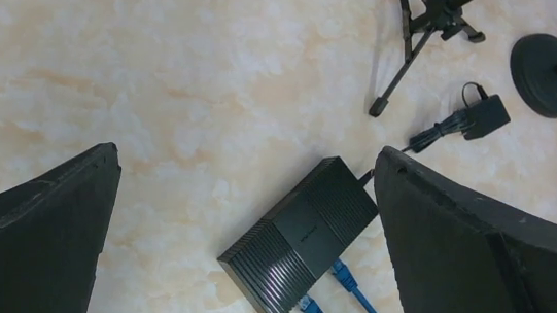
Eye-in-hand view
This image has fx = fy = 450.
[request] In which horizontal direction in the image should the gripper be moved to line up with the black switch seen at <303, 237>?
1) right
2) left
[reply] 1) right
[request] What is the camera-frame offset (left/right, up/down, forward/back) of the small black plug block seen at <485, 115> relative to the black switch seen at <303, 237>?
1) left: 211 millimeters, down: 99 millimeters, forward: 103 millimeters
2) left: 211 millimeters, up: 99 millimeters, forward: 103 millimeters
3) right: 211 millimeters, down: 99 millimeters, forward: 103 millimeters
4) right: 211 millimeters, up: 99 millimeters, forward: 103 millimeters
[reply] 4) right: 211 millimeters, up: 99 millimeters, forward: 103 millimeters
